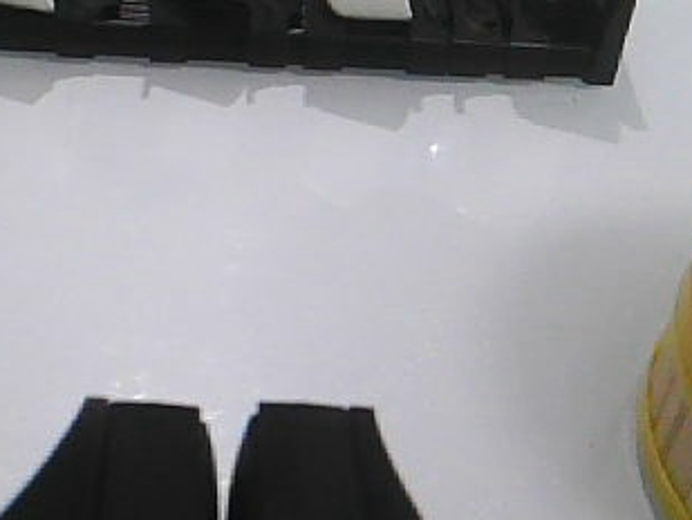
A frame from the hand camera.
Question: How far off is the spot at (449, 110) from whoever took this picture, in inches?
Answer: 25 inches.

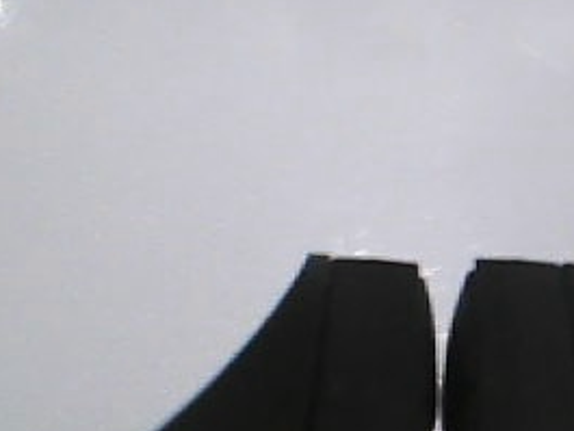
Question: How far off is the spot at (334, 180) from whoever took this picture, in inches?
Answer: 20 inches.

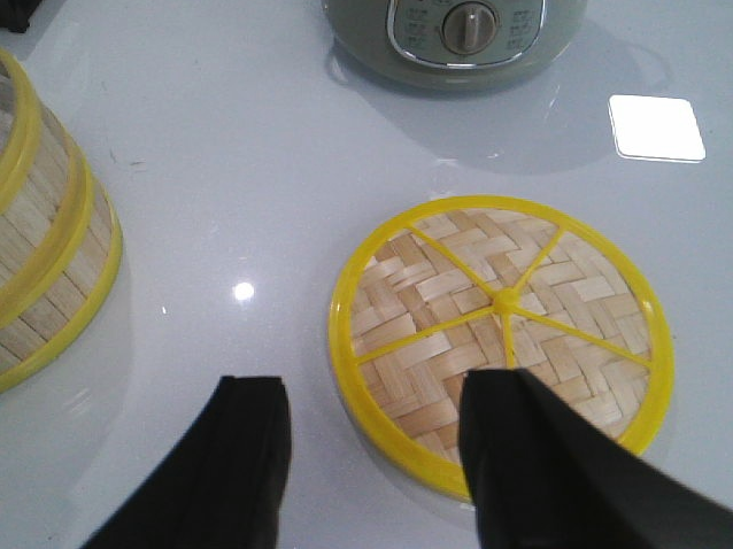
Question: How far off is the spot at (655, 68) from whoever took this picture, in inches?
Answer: 21 inches.

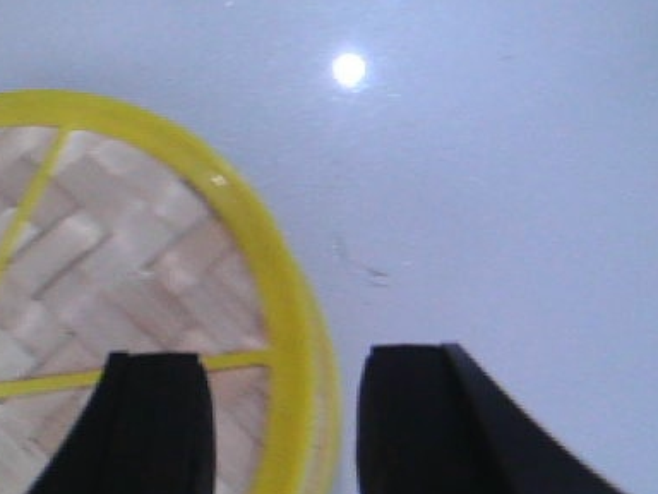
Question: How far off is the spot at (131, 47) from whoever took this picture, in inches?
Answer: 18 inches.

